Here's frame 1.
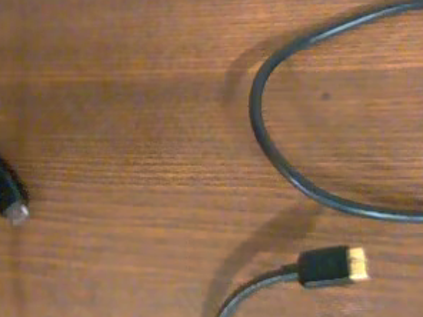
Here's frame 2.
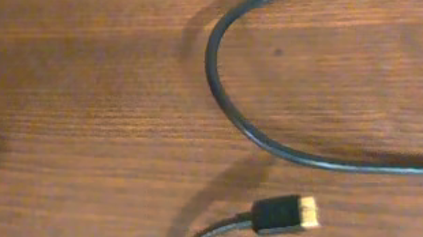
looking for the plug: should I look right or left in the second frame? right
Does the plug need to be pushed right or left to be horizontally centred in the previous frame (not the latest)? left
